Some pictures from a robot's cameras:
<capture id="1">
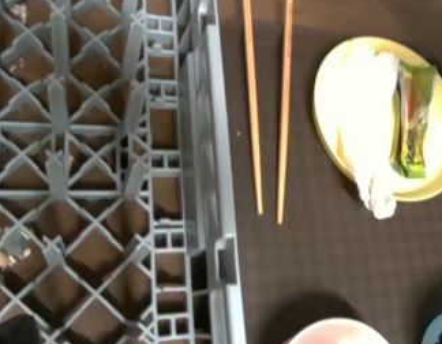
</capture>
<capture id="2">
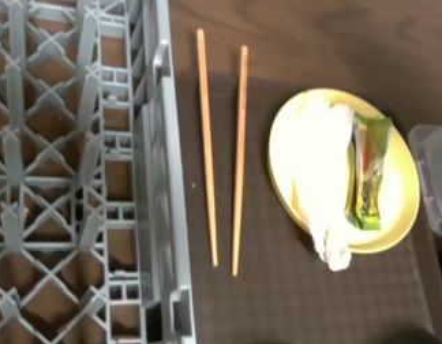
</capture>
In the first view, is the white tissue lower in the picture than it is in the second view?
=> no
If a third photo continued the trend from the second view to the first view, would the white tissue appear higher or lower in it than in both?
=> higher
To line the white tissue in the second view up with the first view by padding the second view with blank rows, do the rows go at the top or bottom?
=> bottom
